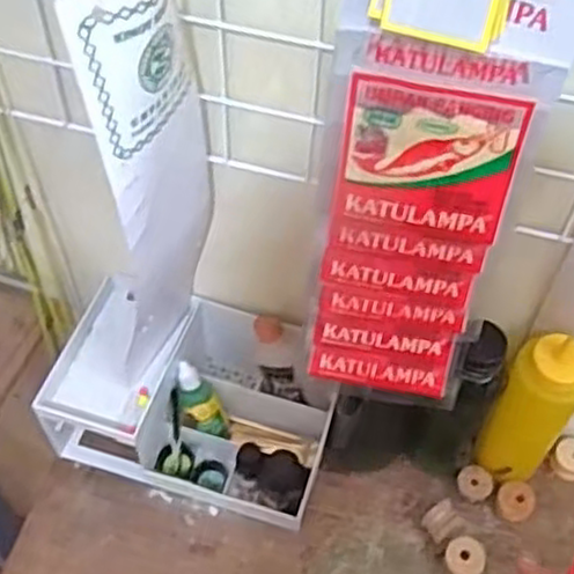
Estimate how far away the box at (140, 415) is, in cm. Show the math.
Edges: (59, 353), (327, 437)
True span: about 24.8 cm
Apparent span = sqrt((327 - 59)^2 + (437 - 353)^2) = 281 px
Focal length: about 830 px
Distance = focal length * true span / apparent span = 830 * 24.8 / 281 = 73.3 cm
